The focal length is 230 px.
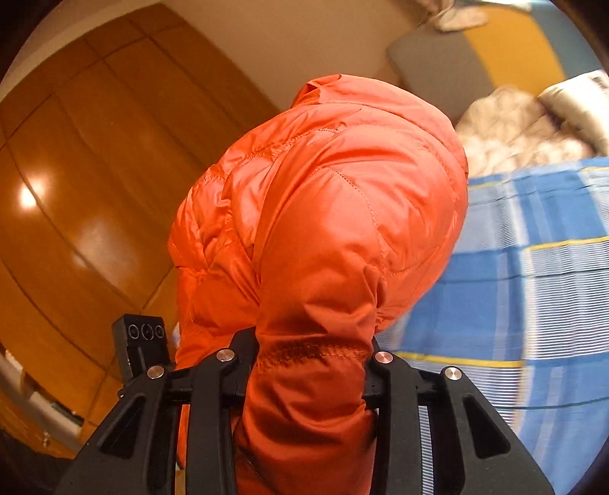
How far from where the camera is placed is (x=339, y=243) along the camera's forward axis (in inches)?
2.84

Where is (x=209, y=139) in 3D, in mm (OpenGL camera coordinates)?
(-542, 654, -1137)

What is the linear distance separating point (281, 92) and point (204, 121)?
57.8cm

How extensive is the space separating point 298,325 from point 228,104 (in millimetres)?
1574

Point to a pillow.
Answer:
[574, 99]

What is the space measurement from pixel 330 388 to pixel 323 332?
18 mm

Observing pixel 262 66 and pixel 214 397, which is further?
pixel 262 66

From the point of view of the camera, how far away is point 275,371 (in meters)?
0.066

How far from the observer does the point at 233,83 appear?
1.226 m

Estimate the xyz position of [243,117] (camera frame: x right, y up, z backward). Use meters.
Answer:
(-0.395, 0.863, -1.266)

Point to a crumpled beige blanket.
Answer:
[510,129]

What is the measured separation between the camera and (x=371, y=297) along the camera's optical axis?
0.074m

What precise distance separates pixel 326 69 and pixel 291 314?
1.511m

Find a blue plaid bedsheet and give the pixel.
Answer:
(533,289)

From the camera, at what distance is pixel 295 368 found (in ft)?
0.214

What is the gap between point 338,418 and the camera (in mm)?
61

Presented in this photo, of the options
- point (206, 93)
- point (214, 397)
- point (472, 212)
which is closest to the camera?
point (214, 397)

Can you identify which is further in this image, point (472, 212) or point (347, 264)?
point (472, 212)

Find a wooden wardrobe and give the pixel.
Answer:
(76, 190)

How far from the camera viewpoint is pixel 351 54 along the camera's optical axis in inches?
36.81

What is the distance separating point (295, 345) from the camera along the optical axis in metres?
0.068
